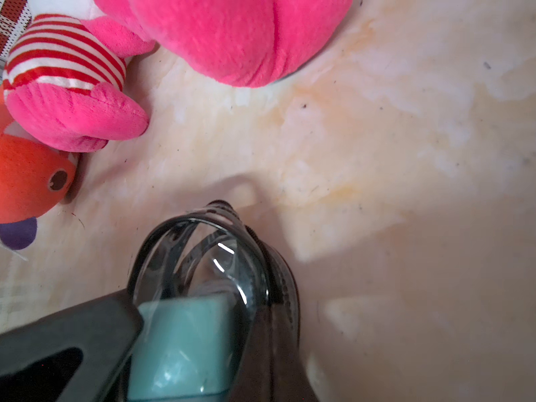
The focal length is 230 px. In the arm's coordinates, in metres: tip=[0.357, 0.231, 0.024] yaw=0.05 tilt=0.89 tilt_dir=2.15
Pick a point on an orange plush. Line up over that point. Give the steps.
Orange plush: pixel (12, 176)
Spot straight below the gripper: (285, 319)
Offset right in the picture: about -0.237 m
Offset up in the picture: about 0.092 m
Picture right, in the arm's axes = (cos(yaw), sin(yaw)) = (cos(0.05), sin(0.05)) = (0.999, 0.050)
Picture up, in the arm's axes = (-sin(yaw), cos(yaw)) = (-0.050, 0.999)
Move = offset right * picture right + offset up * picture up = -0.237 * (0.999, 0.050) + 0.092 * (-0.050, 0.999) = (-0.241, 0.080) m
Goal = tip + move = (0.357, 0.231) + (-0.241, 0.080) = (0.116, 0.311) m
Distance to move = sqrt((-0.241)^2 + 0.080^2) = 0.254 m
Lined up to begin with (within 0.02 m)? 0.254 >= 0.02, so no
